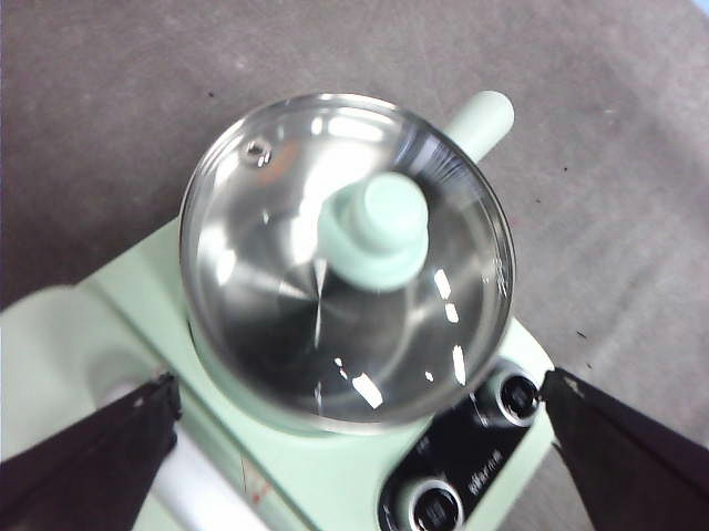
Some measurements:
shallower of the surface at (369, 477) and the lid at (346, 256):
lid at (346, 256)
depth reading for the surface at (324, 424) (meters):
0.196
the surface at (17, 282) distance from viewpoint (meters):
0.309
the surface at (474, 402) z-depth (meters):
0.309
